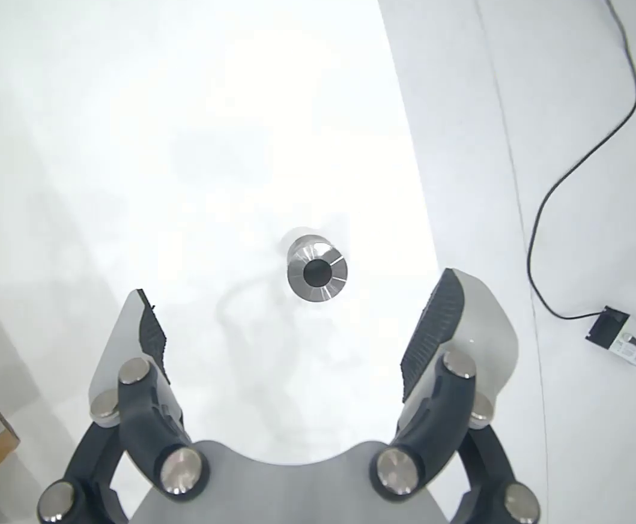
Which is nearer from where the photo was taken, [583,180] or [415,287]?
[415,287]

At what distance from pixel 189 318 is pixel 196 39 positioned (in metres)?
0.212

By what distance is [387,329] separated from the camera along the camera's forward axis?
0.854ft

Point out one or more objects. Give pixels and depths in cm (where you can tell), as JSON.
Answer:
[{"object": "power adapter", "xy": [626, 337]}, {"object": "small metal socket", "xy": [316, 269], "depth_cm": 18.6}, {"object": "black cable", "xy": [588, 154]}]

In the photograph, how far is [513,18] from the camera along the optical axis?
2.455 feet

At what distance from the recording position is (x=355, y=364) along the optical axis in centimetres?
26.6

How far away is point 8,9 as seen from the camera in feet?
0.556

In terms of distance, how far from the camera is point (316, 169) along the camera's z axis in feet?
0.729

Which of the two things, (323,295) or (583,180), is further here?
(583,180)

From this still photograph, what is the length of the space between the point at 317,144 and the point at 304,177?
26 mm

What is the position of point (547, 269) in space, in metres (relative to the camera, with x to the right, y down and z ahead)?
(0.696, 0.029, 0.899)

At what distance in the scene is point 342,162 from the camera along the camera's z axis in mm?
223

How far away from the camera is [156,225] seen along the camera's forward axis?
0.718 feet

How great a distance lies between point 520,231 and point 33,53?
3.462 feet

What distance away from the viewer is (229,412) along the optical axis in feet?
0.873

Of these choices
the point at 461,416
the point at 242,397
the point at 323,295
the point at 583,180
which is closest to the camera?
the point at 461,416

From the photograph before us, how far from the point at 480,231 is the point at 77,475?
958mm

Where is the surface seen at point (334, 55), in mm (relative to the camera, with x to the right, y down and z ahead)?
(11, -148, 204)
